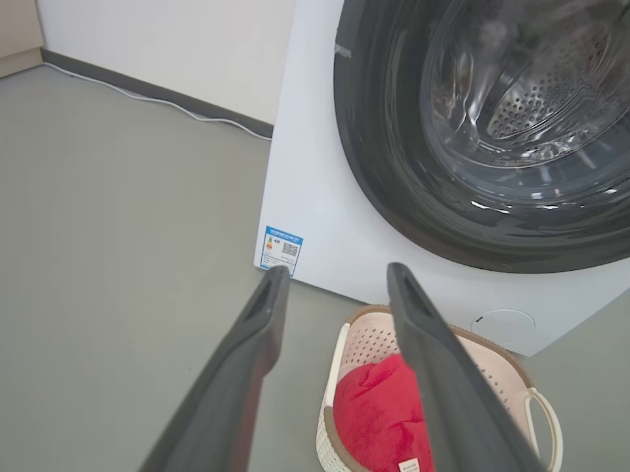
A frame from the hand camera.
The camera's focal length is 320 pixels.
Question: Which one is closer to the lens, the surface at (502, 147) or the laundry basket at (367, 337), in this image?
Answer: The surface at (502, 147) is closer to the camera.

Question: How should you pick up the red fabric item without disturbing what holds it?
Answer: Pinch a fold and lift straight up

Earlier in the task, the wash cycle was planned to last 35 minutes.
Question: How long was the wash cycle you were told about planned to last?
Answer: 35 minutes

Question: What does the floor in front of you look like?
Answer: It is a plain, smooth grey floor.

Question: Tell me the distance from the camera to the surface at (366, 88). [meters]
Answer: Somewhere near 0.352 meters.

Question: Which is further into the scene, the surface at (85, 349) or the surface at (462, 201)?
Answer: The surface at (85, 349), by depth.

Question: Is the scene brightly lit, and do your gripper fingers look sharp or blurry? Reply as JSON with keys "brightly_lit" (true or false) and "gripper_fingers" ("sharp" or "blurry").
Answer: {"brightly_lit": true, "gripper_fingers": "blurry"}

